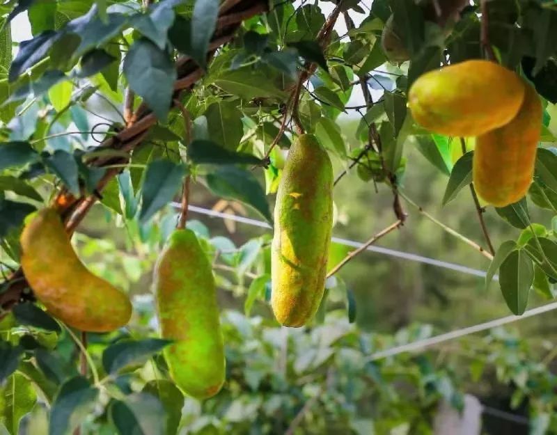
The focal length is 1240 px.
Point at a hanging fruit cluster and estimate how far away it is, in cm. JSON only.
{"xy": [484, 120], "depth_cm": 77.7}
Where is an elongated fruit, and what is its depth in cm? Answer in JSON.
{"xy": [301, 232], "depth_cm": 96.7}
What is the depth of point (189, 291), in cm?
88.3
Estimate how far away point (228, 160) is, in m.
0.813
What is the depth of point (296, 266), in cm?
96.3
